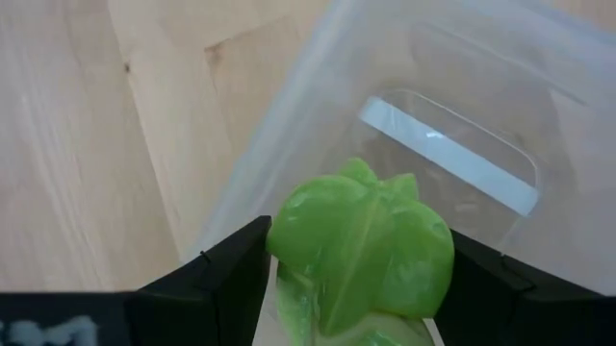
[request] Left or right of the gripper: the tupperware at (452, 114)?
[reply] right
[request] Report the distance the tupperware at (452, 114) lies ahead of the fingertips along the gripper's heading. [mm]
[reply] 38 mm
[request] Which direction, up or down in its own view, must the hand go to point right at the tupperware at (452, 114)?
[reply] up
